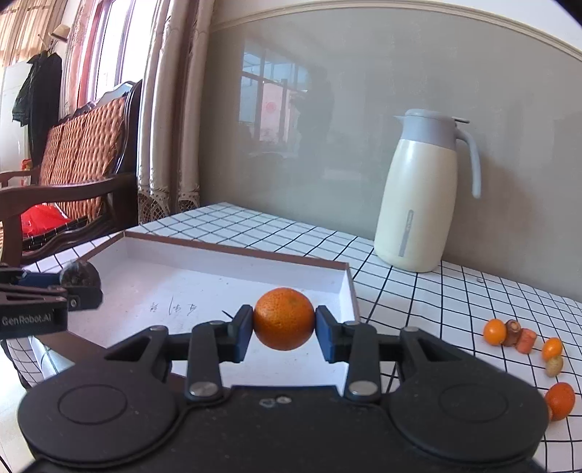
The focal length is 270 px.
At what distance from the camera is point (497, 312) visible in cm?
32.1

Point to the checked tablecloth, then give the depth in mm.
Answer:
[437,309], 332 mm

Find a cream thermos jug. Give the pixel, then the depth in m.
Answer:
[418, 203], 0.394 m

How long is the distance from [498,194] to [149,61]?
94.1cm

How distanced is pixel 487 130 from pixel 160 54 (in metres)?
0.828

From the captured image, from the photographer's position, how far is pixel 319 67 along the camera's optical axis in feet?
1.727

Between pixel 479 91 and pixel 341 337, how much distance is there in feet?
1.891

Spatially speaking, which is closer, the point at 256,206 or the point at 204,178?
the point at 256,206

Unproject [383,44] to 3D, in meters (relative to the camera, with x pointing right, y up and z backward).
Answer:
(0.213, 0.440, -0.438)

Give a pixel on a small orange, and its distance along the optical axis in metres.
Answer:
(284,316), 0.129 metres

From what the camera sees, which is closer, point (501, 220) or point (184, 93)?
point (501, 220)

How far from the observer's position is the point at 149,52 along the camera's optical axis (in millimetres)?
573

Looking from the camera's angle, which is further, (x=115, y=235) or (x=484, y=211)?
(x=484, y=211)

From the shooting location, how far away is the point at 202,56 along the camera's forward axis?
23.24 inches

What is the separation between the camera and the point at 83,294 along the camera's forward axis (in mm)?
165

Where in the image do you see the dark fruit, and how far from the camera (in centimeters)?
(81, 275), 17.4 centimeters

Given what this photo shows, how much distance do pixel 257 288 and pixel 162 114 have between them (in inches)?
22.65

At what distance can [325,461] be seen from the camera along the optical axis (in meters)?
0.037

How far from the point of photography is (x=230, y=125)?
0.688m

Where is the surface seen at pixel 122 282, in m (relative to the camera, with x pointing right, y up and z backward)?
(-0.219, -0.047, -0.316)

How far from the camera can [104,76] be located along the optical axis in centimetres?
133.2
